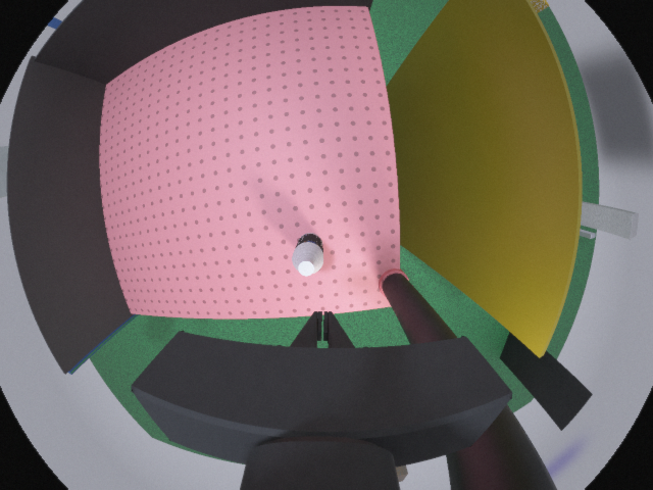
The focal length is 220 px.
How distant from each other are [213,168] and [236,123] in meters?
0.141

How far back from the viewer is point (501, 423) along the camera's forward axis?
97 mm

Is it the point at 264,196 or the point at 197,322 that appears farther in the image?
the point at 197,322

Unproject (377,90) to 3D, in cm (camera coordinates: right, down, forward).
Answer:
(13.8, -42.3, 49.1)

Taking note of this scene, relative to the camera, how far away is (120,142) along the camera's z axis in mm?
481

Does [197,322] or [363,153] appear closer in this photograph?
[363,153]

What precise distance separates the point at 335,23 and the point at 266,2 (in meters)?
0.226

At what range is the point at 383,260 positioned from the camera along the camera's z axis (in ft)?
1.999

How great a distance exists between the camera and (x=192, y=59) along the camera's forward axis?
433 mm

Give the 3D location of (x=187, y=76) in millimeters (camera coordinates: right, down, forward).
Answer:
(-435, -527, 449)

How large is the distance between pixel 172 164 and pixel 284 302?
21.30 inches

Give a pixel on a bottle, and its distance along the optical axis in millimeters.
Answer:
[308, 254], 439 millimeters

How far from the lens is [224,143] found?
1.694ft

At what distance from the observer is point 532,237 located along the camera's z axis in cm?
34.9

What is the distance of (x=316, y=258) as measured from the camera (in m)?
0.446

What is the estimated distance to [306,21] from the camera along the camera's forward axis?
0.423 meters

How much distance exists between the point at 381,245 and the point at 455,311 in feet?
5.426
